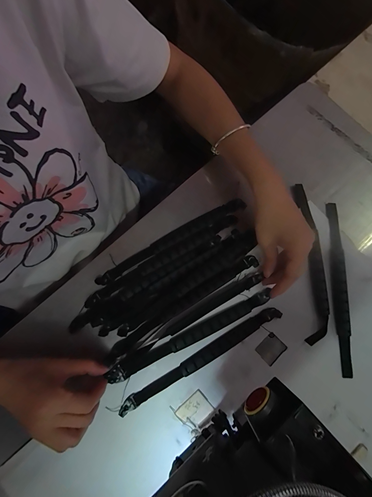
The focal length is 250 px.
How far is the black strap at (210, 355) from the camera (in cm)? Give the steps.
Endpoints: (118, 412), (278, 310)
Actual span ≈ 24.4 cm
Span in pixels = √((278 - 118)² + (412 - 310)²) = 190 px
Depth = focal length · actual span / span in pixels = 250 · 24.4 / 190 = 32.1 cm
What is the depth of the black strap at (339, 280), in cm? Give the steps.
Endpoints: (331, 203), (347, 377)
Actual span ≈ 24.0 cm
Span in pixels = √((347 - 331)² + (377 - 203)²) = 175 px
Depth = focal length · actual span / span in pixels = 250 · 24.0 / 175 = 34.3 cm
